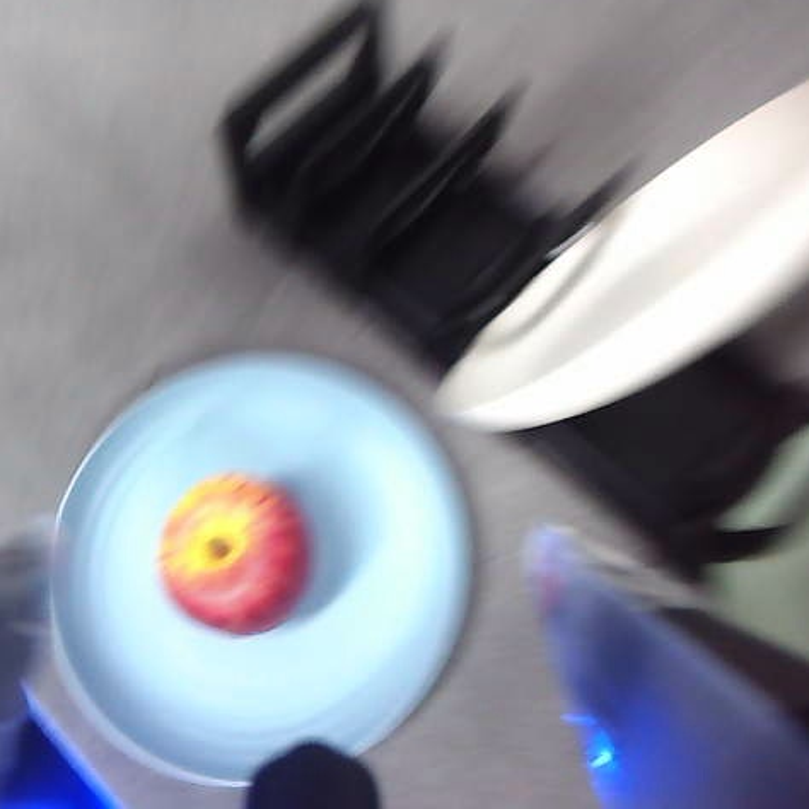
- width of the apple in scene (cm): 6.4
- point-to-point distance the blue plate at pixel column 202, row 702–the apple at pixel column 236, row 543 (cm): 9.1
